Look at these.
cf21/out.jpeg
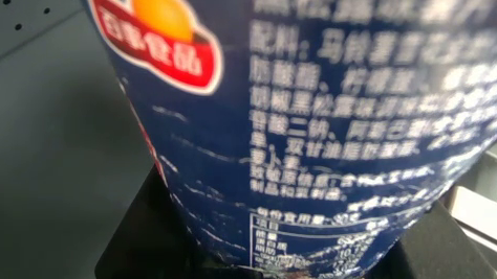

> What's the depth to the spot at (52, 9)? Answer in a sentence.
The estimated depth of the spot at (52, 9) from the camera is 10 inches.
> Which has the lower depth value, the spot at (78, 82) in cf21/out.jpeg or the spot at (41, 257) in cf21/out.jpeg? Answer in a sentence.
In the depth comparison of the spot at (78, 82) in cf21/out.jpeg and the spot at (41, 257) in cf21/out.jpeg, the closer one is the spot at (41, 257) in cf21/out.jpeg.
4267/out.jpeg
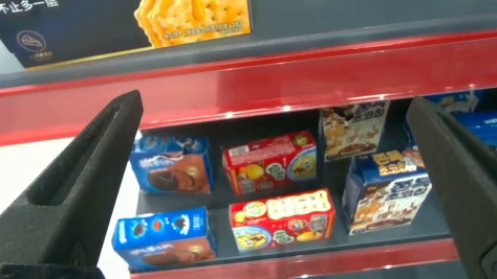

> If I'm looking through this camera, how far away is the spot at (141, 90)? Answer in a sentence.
The estimated depth of the spot at (141, 90) from the camera is 9 inches.
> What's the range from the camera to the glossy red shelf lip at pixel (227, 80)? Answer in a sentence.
The camera sees the glossy red shelf lip at pixel (227, 80) at a depth of 9 inches.
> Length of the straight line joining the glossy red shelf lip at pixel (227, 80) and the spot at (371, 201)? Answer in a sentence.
Going straight from the glossy red shelf lip at pixel (227, 80) to the spot at (371, 201) covers 12 inches.
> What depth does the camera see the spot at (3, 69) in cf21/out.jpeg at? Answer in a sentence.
The spot at (3, 69) in cf21/out.jpeg appears at a camera distance of 10 inches.
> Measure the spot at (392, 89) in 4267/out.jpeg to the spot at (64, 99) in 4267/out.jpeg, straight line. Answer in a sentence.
The 3D distance between the spot at (392, 89) in 4267/out.jpeg and the spot at (64, 99) in 4267/out.jpeg comes to 9 inches.
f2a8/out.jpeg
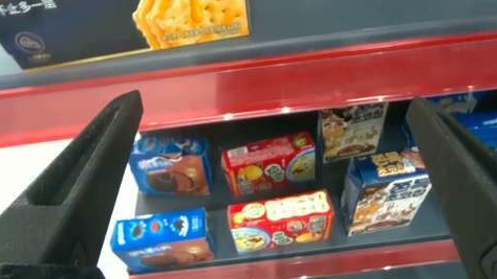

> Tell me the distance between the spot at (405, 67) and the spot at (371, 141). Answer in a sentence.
The spot at (405, 67) and the spot at (371, 141) sit about 15 inches from each other.
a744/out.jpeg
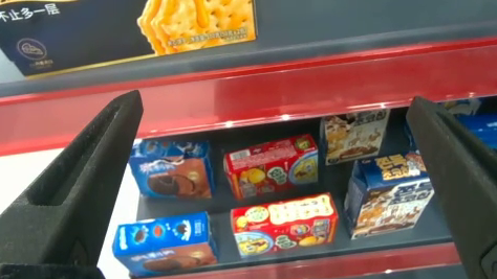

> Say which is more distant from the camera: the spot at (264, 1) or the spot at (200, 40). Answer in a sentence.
Of the spot at (264, 1) and the spot at (200, 40), the one sitting further away is the spot at (264, 1).
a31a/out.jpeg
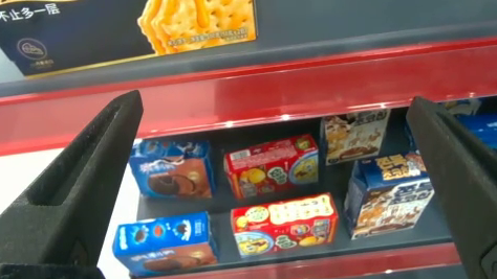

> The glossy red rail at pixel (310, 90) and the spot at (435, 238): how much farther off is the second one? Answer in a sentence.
The difference in camera distance, the spot at (435, 238) minus the glossy red rail at pixel (310, 90), is 11 inches.
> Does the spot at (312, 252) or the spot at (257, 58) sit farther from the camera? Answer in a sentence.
Of the spot at (312, 252) and the spot at (257, 58), the camera is farther from the spot at (312, 252).
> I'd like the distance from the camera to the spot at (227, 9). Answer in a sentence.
From the viewpoint of this photo, the spot at (227, 9) is 8 inches away.
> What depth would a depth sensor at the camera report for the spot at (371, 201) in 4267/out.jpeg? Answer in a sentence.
The spot at (371, 201) in 4267/out.jpeg appears at a camera distance of 18 inches.
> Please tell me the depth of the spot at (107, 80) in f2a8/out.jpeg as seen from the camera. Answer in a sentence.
The spot at (107, 80) in f2a8/out.jpeg appears at a camera distance of 9 inches.
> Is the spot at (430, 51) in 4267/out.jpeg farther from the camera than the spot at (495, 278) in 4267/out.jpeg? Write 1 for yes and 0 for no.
1
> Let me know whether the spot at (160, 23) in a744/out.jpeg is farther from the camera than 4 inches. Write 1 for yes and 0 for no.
1
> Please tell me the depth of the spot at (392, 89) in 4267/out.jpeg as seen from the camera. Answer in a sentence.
Along the camera's viewing axis, the spot at (392, 89) in 4267/out.jpeg is 9 inches out.
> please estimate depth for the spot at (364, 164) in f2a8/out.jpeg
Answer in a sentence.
Measured from the camera, the spot at (364, 164) in f2a8/out.jpeg is 17 inches away.
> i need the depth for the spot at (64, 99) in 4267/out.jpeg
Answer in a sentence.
The z-distance from the camera to the spot at (64, 99) in 4267/out.jpeg is 9 inches.
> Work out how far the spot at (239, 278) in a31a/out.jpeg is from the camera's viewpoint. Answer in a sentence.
The spot at (239, 278) in a31a/out.jpeg lies at roughly 20 inches from the camera.
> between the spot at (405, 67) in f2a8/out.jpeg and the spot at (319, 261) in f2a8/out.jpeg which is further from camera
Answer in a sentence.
Of the pair the spot at (405, 67) in f2a8/out.jpeg and the spot at (319, 261) in f2a8/out.jpeg, the one farther out is the spot at (319, 261) in f2a8/out.jpeg.
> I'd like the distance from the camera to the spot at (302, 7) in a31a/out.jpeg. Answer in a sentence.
The spot at (302, 7) in a31a/out.jpeg has a depth from the camera of 10 inches.
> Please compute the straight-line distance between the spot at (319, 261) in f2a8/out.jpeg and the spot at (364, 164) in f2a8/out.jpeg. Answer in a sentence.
The actual distance between the spot at (319, 261) in f2a8/out.jpeg and the spot at (364, 164) in f2a8/out.jpeg is close to 7 inches.
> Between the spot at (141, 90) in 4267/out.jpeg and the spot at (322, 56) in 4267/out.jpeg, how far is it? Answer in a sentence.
The direct distance between the spot at (322, 56) in 4267/out.jpeg and the spot at (141, 90) in 4267/out.jpeg works out to 5 inches.
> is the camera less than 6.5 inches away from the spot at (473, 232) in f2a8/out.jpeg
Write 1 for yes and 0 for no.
1
